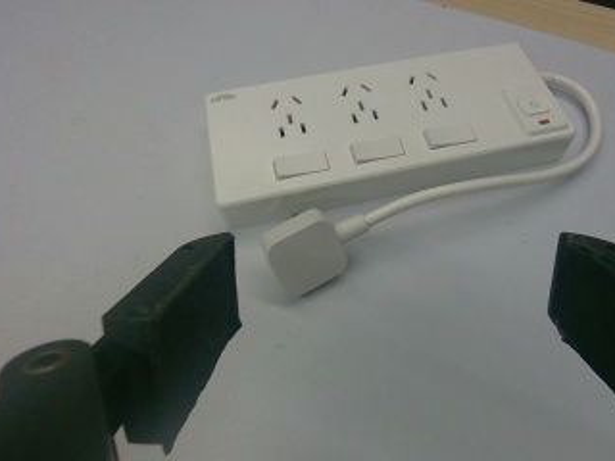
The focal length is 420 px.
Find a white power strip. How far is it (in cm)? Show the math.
Pixel: (339, 139)
Endpoints: (213, 162), (552, 96)
Size in pixels = √((552 - 213)² + (162 - 96)²) = 345 px
Real size ≈ 20.8 cm
Distance = focal length × real size / size in pixels = 420 × 20.8 / 345 = 25.3 cm
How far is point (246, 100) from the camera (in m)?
0.256
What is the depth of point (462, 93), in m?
0.260
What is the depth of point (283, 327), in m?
0.213
